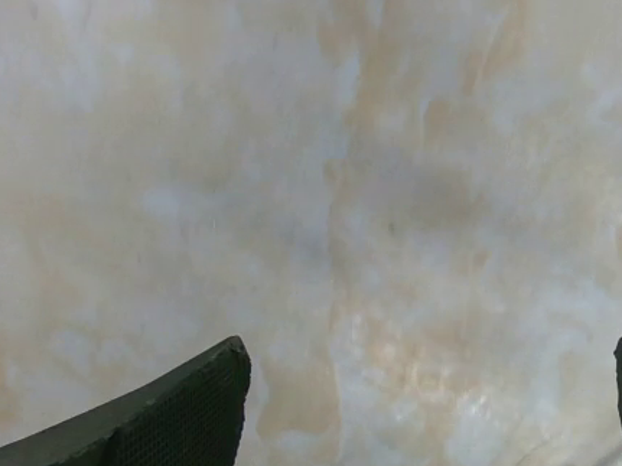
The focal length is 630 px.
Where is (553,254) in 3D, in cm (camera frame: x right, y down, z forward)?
(7.6, 0.6, 18.6)

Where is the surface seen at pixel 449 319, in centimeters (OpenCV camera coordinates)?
(4.5, 2.8, 19.8)

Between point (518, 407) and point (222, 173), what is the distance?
123mm

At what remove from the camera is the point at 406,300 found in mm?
200

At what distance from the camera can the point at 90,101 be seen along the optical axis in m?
0.21

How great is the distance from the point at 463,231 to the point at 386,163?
32mm

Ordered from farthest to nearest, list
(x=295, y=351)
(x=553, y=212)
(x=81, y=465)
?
(x=295, y=351), (x=553, y=212), (x=81, y=465)

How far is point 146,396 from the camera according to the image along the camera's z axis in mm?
113

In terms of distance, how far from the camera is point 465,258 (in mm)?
193

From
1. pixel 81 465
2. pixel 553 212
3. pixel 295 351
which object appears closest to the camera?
pixel 81 465

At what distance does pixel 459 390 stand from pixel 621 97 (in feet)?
0.35

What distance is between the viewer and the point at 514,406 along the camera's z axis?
7.86 inches

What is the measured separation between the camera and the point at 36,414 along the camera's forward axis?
0.24m

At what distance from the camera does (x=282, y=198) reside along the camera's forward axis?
0.664 feet

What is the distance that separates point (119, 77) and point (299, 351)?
102 millimetres

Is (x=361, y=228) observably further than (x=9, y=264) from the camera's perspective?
No

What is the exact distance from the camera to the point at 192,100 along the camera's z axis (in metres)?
0.20

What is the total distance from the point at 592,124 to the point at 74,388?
197 millimetres

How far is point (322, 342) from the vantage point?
211 millimetres

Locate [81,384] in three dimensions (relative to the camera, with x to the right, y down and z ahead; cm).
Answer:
(-7.9, 5.4, 23.5)

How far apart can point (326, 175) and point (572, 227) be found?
78 millimetres

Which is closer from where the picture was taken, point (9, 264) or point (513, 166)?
point (513, 166)

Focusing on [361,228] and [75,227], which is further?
[75,227]
